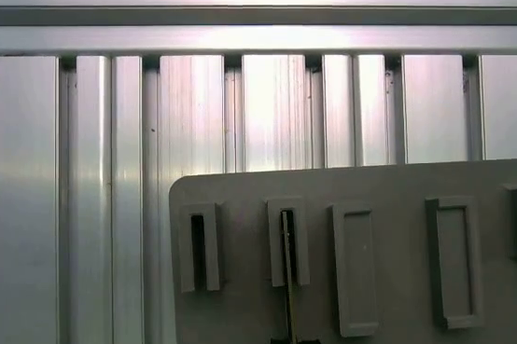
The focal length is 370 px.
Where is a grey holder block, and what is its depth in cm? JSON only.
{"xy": [452, 217], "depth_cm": 16.6}
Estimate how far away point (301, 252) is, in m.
0.16
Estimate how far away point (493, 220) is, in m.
0.17
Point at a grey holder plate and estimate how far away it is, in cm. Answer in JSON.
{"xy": [414, 295], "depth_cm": 17.1}
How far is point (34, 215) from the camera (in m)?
0.18
